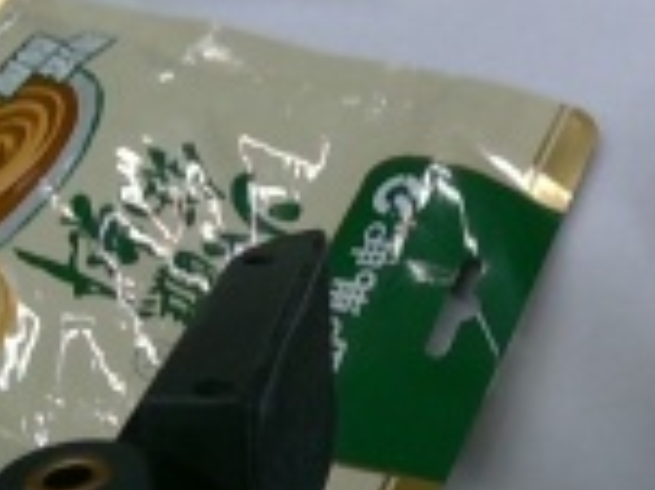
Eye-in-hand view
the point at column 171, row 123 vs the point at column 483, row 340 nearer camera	The point at column 483, row 340
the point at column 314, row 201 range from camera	0.225 m
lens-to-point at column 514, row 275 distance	0.196 m
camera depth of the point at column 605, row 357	0.191 m
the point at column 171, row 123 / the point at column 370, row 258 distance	0.066 m
